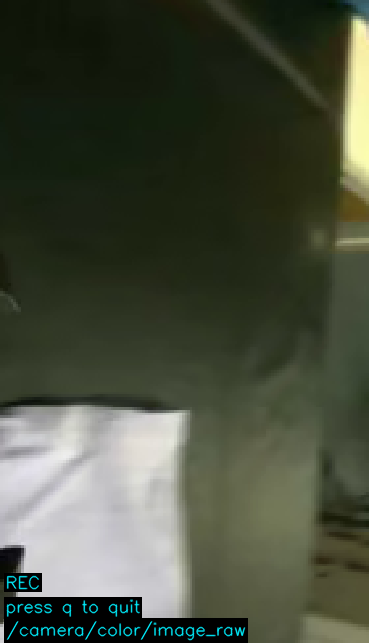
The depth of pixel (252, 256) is 55 cm.
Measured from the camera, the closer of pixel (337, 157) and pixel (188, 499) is pixel (188, 499).
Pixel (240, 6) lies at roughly 53 cm from the camera.
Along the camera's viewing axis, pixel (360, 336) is 315 cm out.
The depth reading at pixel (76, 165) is 38 cm.
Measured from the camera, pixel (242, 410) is 54 cm away.
